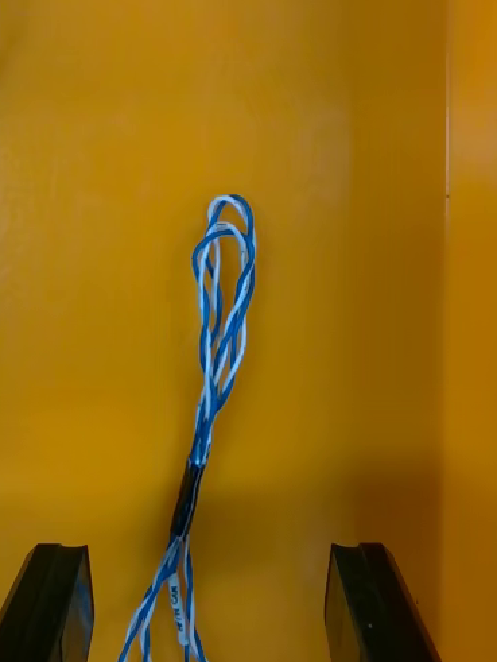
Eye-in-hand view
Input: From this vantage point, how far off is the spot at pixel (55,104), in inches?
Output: Roughly 4.3 inches.
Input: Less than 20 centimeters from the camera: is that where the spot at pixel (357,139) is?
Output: Yes.
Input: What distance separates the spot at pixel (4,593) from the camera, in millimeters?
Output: Roughly 129 millimeters.
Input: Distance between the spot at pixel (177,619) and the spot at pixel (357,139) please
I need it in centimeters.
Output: Roughly 12.3 centimeters.
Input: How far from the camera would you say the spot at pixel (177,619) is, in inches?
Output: Roughly 5.3 inches.
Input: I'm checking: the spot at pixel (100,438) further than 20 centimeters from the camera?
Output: No.
